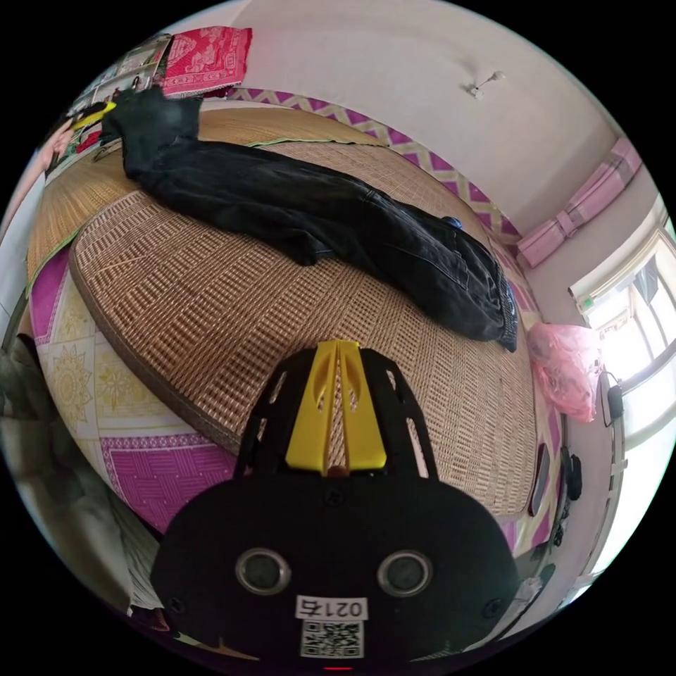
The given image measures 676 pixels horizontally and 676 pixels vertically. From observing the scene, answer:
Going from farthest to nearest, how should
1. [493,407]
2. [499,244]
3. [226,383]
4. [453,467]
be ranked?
1. [499,244]
2. [493,407]
3. [453,467]
4. [226,383]

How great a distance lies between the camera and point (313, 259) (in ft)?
0.992

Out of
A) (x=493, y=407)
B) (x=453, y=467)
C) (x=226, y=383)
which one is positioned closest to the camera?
(x=226, y=383)

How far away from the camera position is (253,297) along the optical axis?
25.1 centimetres

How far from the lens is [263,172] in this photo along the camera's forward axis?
1.012 ft

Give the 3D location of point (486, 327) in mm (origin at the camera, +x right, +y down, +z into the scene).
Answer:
(331, -41, 378)

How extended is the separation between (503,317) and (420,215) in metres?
0.344

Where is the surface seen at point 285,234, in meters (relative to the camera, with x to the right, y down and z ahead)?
(-0.086, -0.176, 0.281)

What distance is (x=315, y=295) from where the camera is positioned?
29.1 cm

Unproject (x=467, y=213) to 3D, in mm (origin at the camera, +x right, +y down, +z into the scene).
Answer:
(1061, -1097, 1252)

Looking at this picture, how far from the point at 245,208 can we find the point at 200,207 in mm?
89

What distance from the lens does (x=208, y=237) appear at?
0.256 m

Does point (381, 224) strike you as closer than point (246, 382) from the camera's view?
No

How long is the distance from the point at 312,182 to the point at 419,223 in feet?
0.908

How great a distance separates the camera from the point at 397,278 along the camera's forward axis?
354mm

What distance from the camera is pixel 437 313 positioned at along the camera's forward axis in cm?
36.2

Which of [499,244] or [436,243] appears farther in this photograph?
[499,244]

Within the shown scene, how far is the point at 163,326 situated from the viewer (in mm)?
187

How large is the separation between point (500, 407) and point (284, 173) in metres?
0.741

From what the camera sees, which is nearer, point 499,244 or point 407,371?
point 407,371

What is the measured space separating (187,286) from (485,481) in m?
0.629

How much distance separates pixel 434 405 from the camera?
0.994 ft

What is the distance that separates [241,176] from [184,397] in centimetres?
41.3
